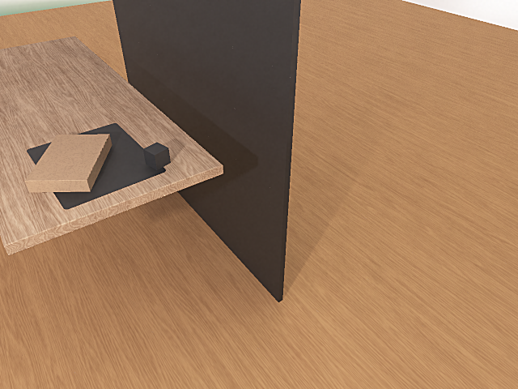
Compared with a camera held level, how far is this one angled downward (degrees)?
38
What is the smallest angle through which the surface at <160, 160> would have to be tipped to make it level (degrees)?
90
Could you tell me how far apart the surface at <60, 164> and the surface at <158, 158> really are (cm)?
22.9
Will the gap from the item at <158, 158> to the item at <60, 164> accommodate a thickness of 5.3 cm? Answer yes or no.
Yes.
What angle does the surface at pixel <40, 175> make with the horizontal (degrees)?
0
